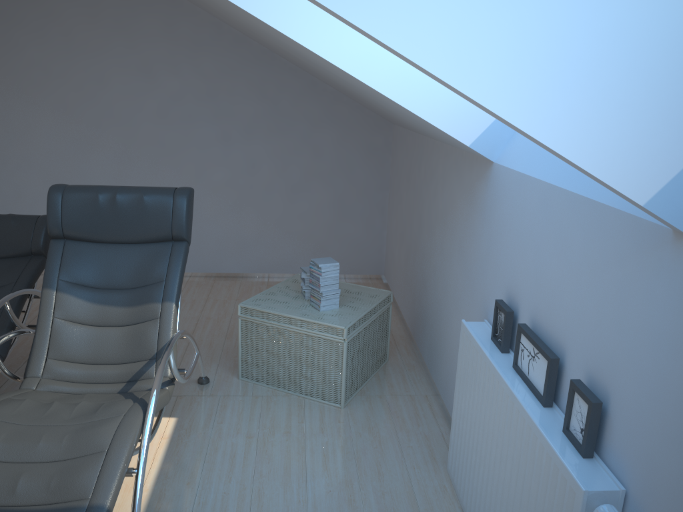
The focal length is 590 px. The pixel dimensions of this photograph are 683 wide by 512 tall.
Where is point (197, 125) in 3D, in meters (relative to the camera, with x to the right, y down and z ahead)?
(-1.30, -1.17, 5.33)

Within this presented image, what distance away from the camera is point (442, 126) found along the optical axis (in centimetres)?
262

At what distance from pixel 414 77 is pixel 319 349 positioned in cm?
164

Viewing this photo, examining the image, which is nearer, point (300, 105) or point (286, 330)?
point (286, 330)

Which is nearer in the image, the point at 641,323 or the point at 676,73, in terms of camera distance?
the point at 676,73

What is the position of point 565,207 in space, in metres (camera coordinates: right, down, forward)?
(0.74, -0.16, 1.97)

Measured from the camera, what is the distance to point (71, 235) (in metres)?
3.11

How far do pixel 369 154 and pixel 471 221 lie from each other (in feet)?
8.74

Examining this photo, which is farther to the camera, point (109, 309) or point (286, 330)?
point (286, 330)

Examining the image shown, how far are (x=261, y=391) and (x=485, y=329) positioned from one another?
1576 millimetres

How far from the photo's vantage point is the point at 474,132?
8.66 ft

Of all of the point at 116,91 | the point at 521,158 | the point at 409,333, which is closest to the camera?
the point at 521,158

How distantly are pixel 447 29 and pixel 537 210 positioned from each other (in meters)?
1.16

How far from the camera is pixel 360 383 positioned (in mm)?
3657

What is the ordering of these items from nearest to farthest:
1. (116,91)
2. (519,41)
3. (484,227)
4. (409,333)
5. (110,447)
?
(519,41)
(110,447)
(484,227)
(409,333)
(116,91)

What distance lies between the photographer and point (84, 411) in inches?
94.3

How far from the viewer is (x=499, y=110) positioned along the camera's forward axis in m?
1.24

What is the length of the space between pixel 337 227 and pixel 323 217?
6.7 inches

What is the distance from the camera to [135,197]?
10.2 ft

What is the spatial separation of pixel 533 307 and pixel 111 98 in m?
4.36

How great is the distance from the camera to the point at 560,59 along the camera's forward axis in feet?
4.01

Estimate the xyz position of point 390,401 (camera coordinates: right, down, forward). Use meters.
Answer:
(0.30, 0.87, 3.56)

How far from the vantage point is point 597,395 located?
5.71ft
